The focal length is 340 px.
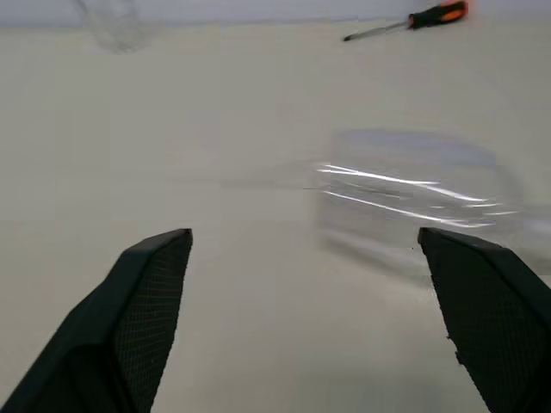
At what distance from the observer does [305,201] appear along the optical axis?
0.845ft

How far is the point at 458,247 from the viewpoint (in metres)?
0.081

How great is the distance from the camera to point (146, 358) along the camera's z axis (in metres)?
0.068

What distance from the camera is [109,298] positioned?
6.2cm

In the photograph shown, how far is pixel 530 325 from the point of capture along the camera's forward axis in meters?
0.060

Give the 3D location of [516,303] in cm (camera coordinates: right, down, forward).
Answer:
(4.6, 1.8, 6.4)

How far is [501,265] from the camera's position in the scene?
0.071m

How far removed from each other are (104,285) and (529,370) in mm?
79

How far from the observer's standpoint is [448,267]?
0.085 meters

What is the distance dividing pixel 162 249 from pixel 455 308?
72 mm

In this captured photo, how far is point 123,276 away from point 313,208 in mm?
194

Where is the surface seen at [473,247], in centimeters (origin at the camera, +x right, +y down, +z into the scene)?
(4.6, 0.9, 7.7)

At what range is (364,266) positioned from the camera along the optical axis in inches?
8.27

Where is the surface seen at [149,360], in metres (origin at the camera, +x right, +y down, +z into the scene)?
(-0.025, 0.031, 0.069)

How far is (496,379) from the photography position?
6.7cm
